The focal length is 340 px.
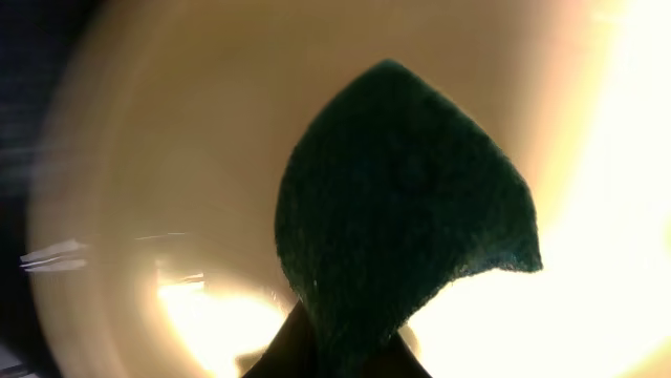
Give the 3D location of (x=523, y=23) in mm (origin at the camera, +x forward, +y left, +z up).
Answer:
(80, -44, 40)

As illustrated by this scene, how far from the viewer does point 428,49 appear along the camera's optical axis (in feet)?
0.264

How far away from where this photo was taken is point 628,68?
0.086 m

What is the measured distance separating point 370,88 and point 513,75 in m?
0.039

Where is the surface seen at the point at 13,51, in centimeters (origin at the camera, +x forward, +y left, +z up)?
(6.7, 6.5, 2.7)

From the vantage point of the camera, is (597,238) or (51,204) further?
(597,238)

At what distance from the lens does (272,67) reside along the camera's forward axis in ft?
0.243

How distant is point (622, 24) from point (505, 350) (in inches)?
4.25

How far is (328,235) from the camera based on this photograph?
0.240 feet

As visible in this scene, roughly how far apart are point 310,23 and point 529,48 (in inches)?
2.12

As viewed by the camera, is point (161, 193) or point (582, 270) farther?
point (582, 270)

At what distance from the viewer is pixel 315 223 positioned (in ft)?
0.247

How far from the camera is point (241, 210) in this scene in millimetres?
87

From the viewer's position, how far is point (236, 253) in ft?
0.300

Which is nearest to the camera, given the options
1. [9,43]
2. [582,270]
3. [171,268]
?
[9,43]

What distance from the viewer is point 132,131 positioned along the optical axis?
76 millimetres
